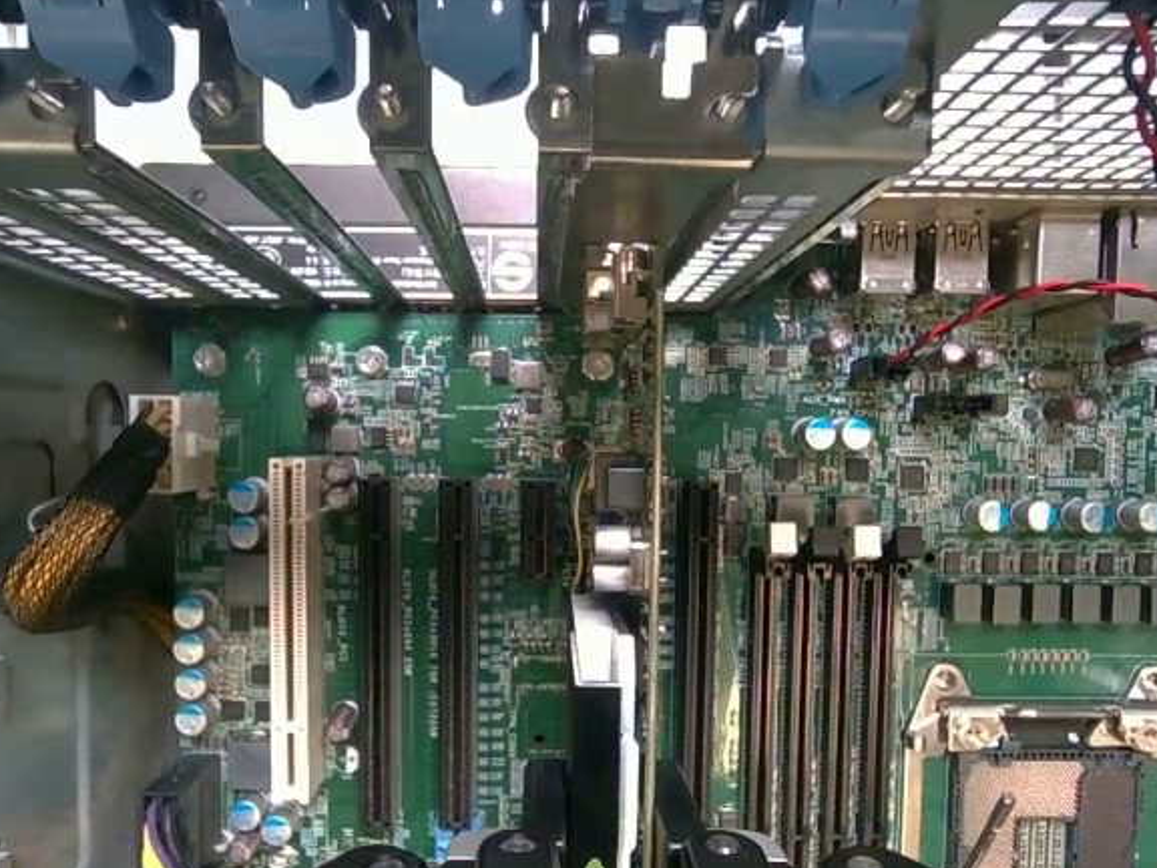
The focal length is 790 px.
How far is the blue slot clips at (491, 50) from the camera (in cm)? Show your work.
True size ≈ 1.2 cm
Edges: (422, 50), (531, 50)
Apparent size = 531 − 422 = 109 px
Distance = focal length × true size / apparent size = 790 × 1.2 / 109 = 8.7 cm
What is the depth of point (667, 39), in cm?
9.2
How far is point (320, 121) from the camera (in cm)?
9.5
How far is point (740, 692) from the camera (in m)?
0.21
